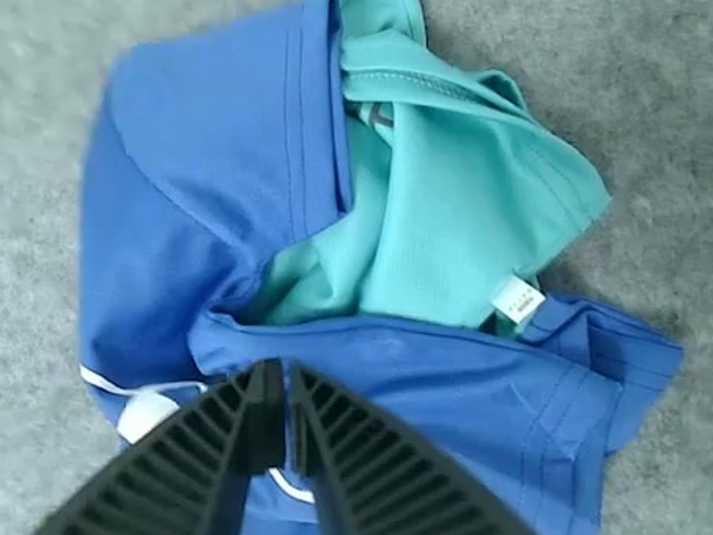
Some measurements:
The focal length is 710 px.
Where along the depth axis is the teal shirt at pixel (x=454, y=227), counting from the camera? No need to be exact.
roughly 26 cm
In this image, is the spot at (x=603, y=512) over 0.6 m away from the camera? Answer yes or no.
no
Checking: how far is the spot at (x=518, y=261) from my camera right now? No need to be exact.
roughly 26 cm
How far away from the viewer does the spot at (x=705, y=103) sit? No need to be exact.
roughly 28 cm
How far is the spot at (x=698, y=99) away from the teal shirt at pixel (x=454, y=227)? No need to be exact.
roughly 11 cm
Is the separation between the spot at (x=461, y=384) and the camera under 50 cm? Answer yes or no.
yes
